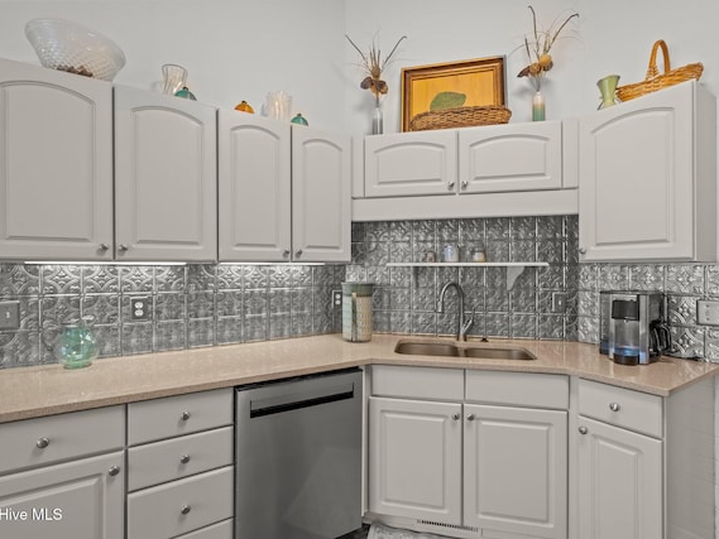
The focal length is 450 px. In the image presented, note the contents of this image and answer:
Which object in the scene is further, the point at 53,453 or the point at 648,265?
the point at 648,265

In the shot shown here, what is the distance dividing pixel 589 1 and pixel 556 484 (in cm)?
250

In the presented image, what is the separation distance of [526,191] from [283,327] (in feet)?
5.19

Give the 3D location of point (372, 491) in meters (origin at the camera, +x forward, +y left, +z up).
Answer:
(2.24, -0.06, -1.10)

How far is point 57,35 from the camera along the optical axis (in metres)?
1.72

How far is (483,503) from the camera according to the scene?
2101 millimetres

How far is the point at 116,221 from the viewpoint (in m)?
1.85

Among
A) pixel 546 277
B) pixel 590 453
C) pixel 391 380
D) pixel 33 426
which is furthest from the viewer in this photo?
pixel 546 277

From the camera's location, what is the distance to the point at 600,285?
2466mm

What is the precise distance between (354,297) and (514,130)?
125 centimetres

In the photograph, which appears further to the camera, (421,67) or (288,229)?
(421,67)

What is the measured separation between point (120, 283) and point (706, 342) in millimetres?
2636

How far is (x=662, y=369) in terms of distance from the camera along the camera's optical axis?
73.9 inches

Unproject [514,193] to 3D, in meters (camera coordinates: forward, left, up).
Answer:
(2.42, -0.83, 0.40)

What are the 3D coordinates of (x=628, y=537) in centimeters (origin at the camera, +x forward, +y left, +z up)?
(172, -101, -101)

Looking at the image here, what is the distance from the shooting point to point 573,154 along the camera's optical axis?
230 cm

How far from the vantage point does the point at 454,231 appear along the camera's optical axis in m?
2.83

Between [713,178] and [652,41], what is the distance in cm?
77

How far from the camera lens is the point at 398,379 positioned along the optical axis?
221 cm

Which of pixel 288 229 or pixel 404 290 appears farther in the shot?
pixel 404 290

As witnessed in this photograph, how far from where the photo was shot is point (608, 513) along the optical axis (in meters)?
1.80

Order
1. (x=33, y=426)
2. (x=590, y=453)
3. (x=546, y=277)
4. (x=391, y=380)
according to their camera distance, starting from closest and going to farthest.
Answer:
(x=33, y=426) → (x=590, y=453) → (x=391, y=380) → (x=546, y=277)

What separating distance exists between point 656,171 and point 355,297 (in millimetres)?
1549
